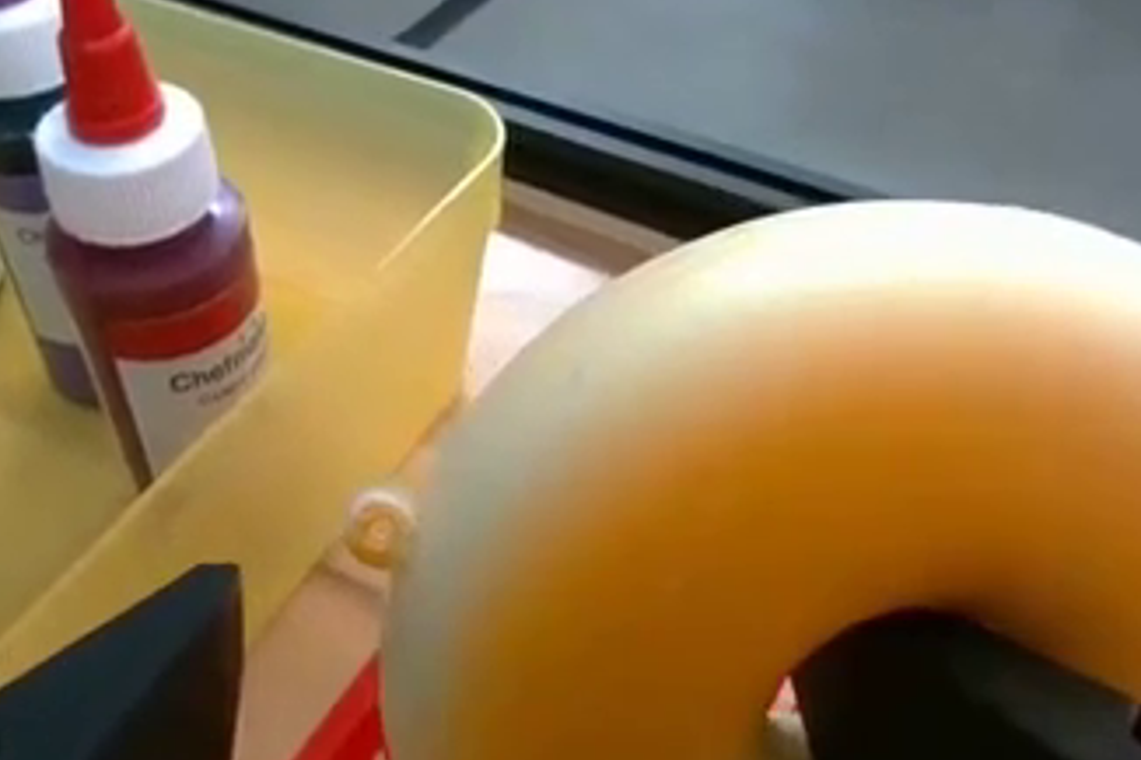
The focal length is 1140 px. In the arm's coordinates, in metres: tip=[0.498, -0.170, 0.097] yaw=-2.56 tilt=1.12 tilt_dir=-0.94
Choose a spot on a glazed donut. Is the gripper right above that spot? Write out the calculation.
Glazed donut: at (862, 509)
Where the gripper would land: (549, 620)
Offset right in the picture ≈ 0.022 m
Offset up in the picture ≈ -0.010 m, after correcting for the viewing angle (in raw pixels, the point is above the landing spot)
Picture right, in the arm's axes = (cos(yaw), sin(yaw)) = (cos(-2.56), sin(-2.56)) = (-0.836, -0.549)
Picture up, in the arm's axes = (-sin(yaw), cos(yaw)) = (0.549, -0.836)
Move = offset right · picture right + offset up · picture up = 0.022 · (-0.836, -0.549) + (-0.010) · (0.549, -0.836) = (-0.024, -0.004) m
Target = tip + move = (0.498, -0.170) + (-0.024, -0.004) = (0.474, -0.174) m
Length of the move = √((-0.024)² + (-0.004)²) = 0.024 m
Lined up (within 0.02 m)? 0.024 ≥ 0.02, so no
